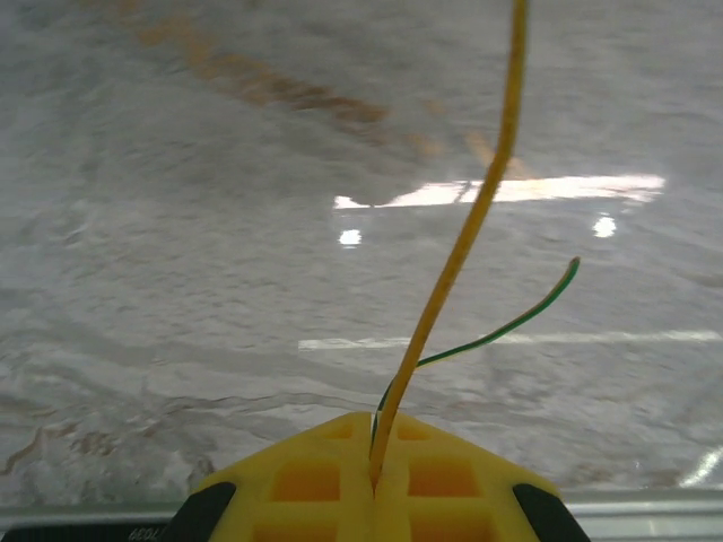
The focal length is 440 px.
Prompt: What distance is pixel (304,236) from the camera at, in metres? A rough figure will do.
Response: 0.13m

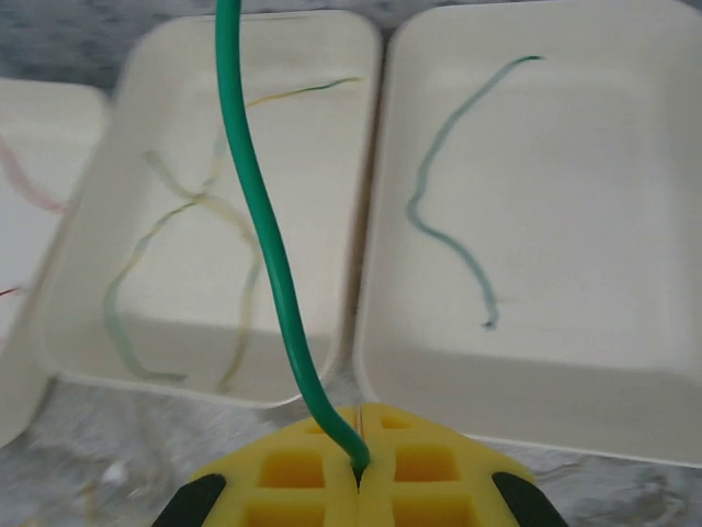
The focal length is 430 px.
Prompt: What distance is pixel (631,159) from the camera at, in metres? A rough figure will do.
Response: 0.39m

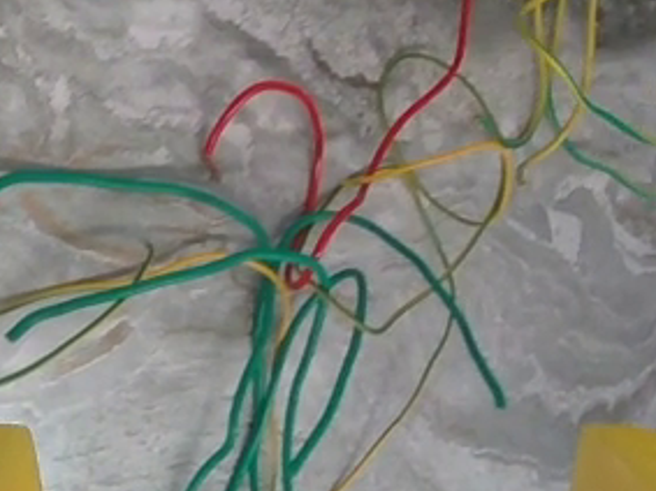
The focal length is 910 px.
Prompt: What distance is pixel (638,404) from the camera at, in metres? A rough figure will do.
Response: 0.50m

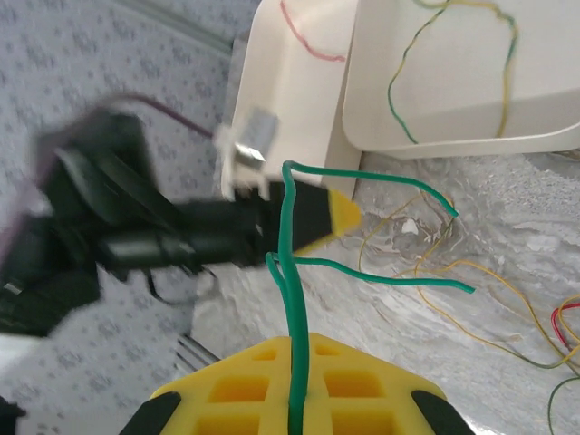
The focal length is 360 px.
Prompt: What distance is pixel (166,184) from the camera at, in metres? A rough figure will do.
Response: 0.82m

